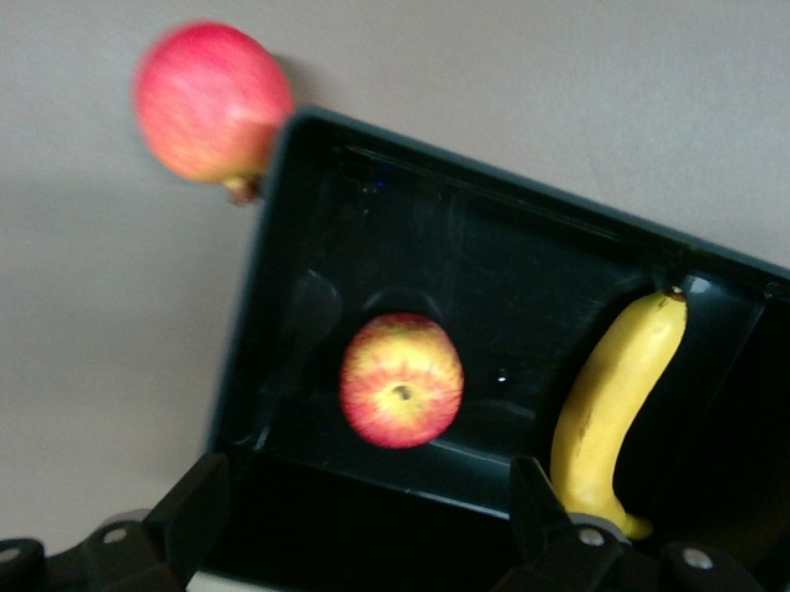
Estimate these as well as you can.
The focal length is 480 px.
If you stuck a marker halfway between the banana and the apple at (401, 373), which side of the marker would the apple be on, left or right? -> Left
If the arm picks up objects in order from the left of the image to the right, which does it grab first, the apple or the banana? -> The apple
